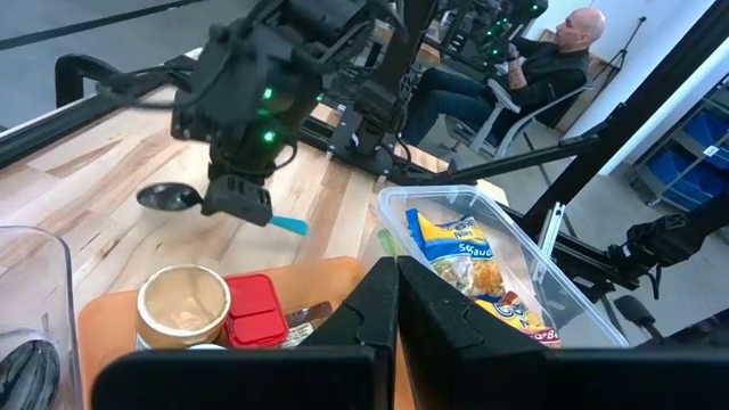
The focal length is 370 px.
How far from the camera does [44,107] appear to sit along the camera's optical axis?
167.7cm

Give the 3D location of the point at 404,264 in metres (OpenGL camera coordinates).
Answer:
(0.010, -0.015, -0.098)

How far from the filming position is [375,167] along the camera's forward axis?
68.6cm

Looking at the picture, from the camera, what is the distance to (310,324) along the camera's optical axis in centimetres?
40.4

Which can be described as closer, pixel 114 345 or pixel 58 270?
pixel 114 345

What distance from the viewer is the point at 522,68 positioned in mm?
2158

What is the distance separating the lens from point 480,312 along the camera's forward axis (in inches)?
2.77

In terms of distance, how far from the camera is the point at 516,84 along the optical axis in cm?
211.9

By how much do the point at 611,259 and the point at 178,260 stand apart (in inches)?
31.96

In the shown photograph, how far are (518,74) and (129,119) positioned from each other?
2064 millimetres

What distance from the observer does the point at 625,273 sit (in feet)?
2.486

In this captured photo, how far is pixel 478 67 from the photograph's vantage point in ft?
7.096

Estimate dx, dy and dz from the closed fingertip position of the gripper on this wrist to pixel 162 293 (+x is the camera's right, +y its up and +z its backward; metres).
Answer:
(-0.150, -0.039, -0.141)

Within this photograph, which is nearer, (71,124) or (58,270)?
(58,270)

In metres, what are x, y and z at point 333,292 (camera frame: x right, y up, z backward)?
(-0.040, -0.098, -0.434)

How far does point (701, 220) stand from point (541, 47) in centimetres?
183.9

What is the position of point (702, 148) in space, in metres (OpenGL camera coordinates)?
(3.289, 0.589, -3.569)

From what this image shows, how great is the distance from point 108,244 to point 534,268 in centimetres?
47.2

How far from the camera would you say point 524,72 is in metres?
2.155

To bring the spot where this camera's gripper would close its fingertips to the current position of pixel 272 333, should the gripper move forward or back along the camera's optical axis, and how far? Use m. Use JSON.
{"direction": "forward", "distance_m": 0.183}

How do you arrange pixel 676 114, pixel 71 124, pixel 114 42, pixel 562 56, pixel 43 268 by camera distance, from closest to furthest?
pixel 43 268 < pixel 71 124 < pixel 562 56 < pixel 114 42 < pixel 676 114

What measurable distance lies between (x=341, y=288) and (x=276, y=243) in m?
0.109

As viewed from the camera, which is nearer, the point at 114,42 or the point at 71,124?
the point at 71,124

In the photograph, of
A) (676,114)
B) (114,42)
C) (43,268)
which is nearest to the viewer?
(43,268)

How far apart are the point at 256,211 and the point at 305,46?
0.506ft

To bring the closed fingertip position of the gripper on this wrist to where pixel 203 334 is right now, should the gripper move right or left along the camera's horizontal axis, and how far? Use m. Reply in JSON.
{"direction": "left", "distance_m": 0.118}

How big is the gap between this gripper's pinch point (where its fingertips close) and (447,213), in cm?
35.6
